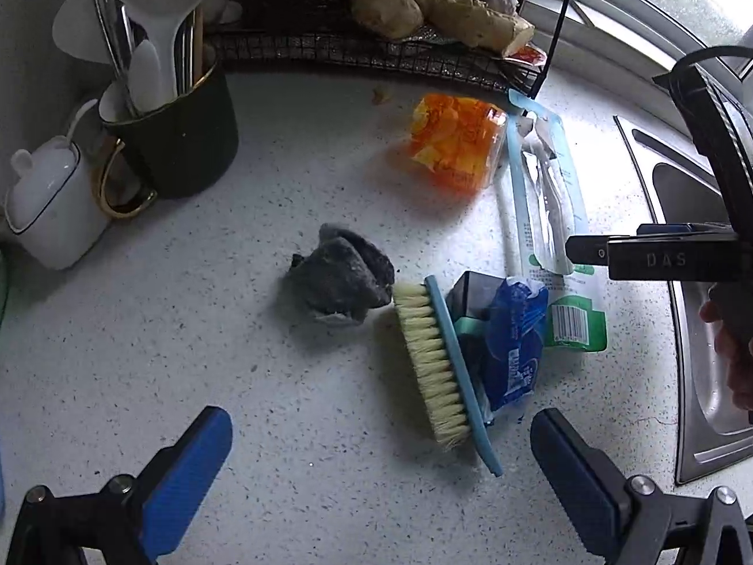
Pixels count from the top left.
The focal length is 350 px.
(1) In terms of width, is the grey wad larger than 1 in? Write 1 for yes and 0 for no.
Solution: 1
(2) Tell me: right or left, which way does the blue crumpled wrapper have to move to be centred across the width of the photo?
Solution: Left.
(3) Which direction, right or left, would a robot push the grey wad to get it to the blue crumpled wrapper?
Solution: Right.
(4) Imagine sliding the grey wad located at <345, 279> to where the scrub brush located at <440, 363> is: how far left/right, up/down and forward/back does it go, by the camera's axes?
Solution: 1.9 in right, 1.7 in down and 0.1 in back.
